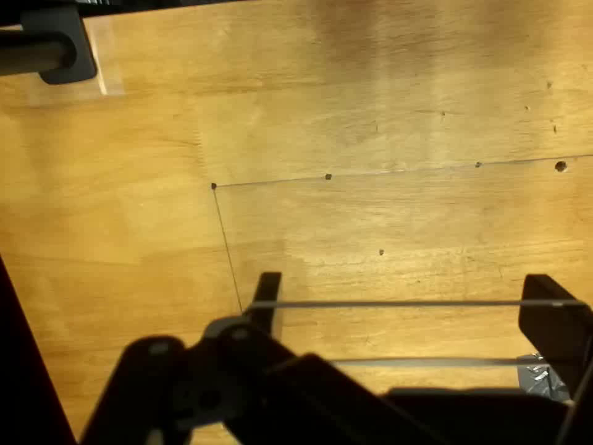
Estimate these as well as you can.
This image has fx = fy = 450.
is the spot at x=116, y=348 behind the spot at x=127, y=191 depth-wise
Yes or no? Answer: yes
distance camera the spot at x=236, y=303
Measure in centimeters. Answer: 45
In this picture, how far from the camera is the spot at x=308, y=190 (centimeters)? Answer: 40
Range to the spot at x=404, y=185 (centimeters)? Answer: 39
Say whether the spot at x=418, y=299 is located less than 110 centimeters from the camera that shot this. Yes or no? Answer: yes
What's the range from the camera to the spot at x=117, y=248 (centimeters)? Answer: 44
